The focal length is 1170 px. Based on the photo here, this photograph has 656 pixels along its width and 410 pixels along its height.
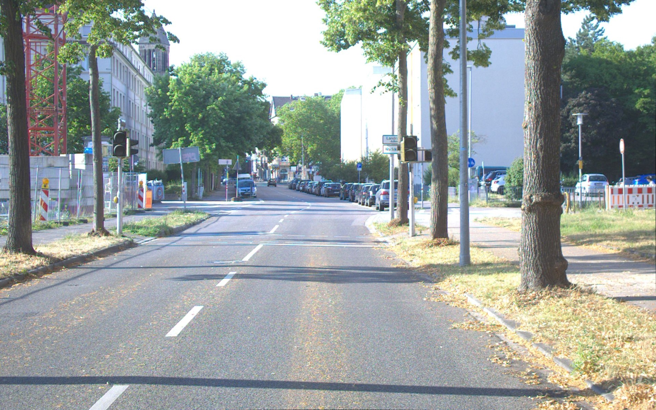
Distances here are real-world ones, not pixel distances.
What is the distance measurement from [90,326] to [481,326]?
433 cm

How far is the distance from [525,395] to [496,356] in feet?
7.10

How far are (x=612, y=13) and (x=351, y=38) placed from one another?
52.7ft

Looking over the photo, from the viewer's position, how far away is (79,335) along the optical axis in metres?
12.2

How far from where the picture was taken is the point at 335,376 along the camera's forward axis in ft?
31.1

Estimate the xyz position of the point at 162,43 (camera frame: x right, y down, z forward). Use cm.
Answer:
(-387, -369, 2772)

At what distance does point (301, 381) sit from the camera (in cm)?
922

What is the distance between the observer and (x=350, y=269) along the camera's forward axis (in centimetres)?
2145

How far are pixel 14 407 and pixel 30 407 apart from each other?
0.18 metres

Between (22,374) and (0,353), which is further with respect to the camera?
(0,353)

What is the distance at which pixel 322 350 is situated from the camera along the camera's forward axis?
11055 mm

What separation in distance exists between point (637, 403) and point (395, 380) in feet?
6.97

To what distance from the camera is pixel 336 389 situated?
8843 millimetres

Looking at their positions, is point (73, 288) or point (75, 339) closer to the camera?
point (75, 339)

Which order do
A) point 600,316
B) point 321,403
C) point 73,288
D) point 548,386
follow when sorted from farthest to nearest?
point 73,288, point 600,316, point 548,386, point 321,403

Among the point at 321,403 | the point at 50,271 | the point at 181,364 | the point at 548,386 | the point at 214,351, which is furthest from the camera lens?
the point at 50,271

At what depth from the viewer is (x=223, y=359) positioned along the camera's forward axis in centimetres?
1030

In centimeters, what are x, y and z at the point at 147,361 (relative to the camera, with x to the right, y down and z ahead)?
(-155, 139, 1020)

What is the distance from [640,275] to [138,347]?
9.76 meters

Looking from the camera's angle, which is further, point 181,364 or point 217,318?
point 217,318

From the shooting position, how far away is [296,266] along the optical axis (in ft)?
72.2

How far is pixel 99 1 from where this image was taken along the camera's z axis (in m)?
24.3

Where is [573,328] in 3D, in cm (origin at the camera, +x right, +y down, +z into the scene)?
(252, 129, 1189)
